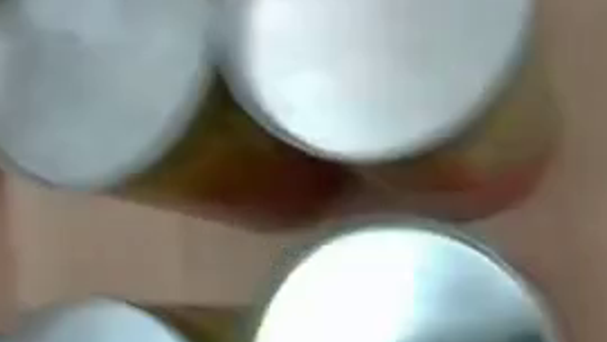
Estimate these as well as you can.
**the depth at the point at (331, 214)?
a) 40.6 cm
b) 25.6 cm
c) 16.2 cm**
b

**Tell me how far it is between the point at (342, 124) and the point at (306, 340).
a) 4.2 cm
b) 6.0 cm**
a

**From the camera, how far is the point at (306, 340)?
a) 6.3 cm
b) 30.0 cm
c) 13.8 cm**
c

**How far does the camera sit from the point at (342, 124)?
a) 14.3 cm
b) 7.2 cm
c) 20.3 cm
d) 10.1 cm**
a

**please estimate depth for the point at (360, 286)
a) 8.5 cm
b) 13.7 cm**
b

